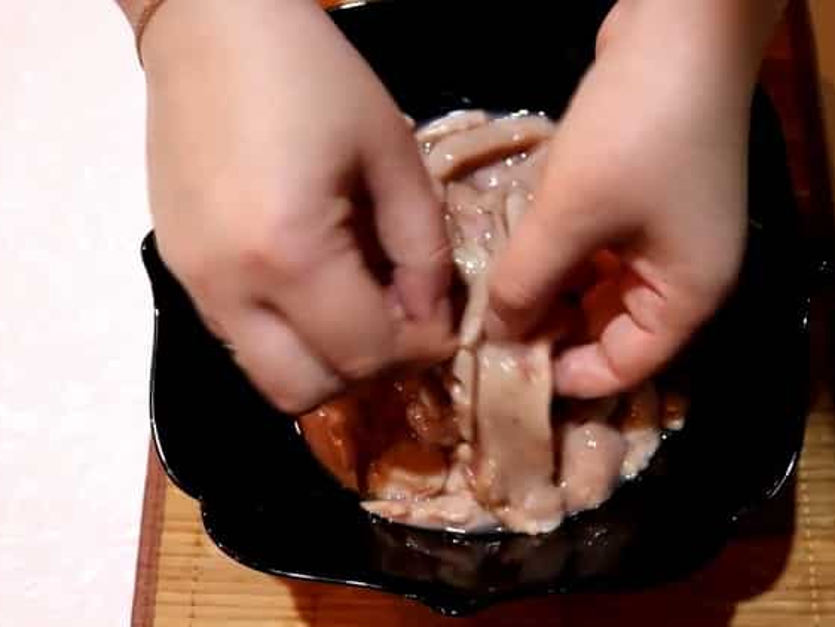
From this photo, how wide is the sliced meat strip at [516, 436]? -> 1.0 inches
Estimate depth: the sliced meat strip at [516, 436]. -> 21.4 inches
